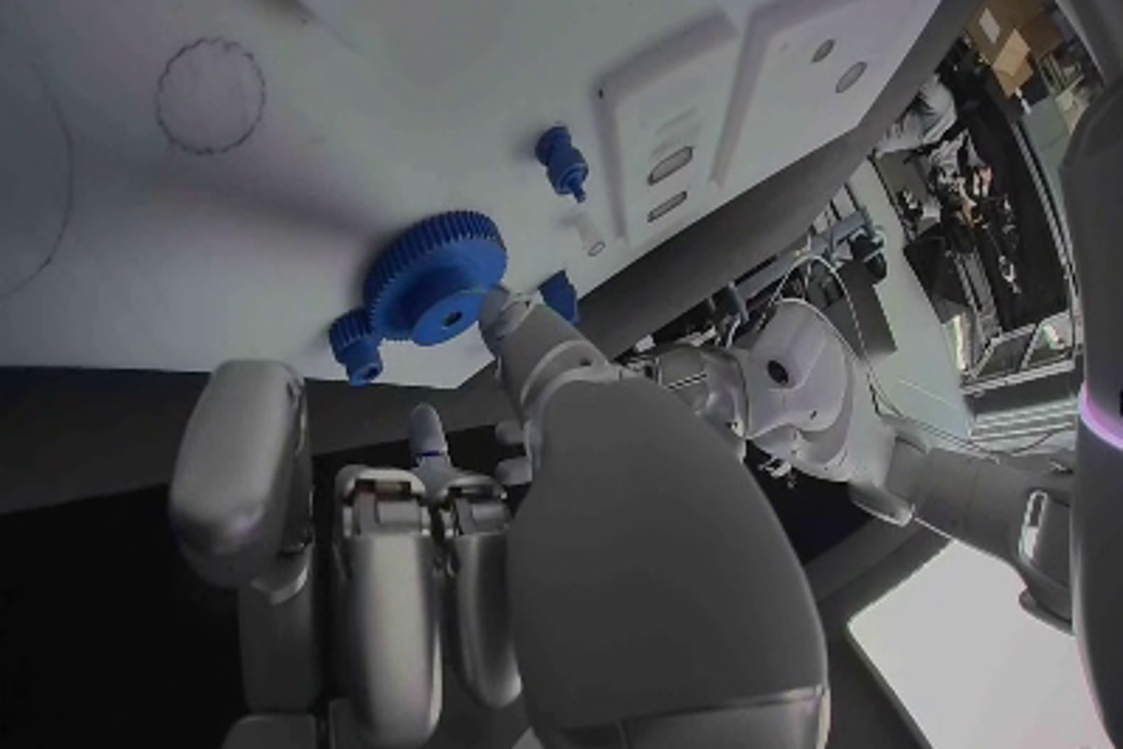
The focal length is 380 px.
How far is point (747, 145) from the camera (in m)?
0.16
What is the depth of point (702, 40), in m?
0.09
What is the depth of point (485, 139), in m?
0.10
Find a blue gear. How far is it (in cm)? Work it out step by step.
Pixel: (426, 288)
Edge pixels: (379, 337), (492, 223)
Apparent size = √((492 - 379)² + (337 - 223)²) = 161 px
Physical size ≈ 5.8 cm
Distance from the camera = focal length × physical size / apparent size = 380 × 5.8 / 161 = 13.7 cm
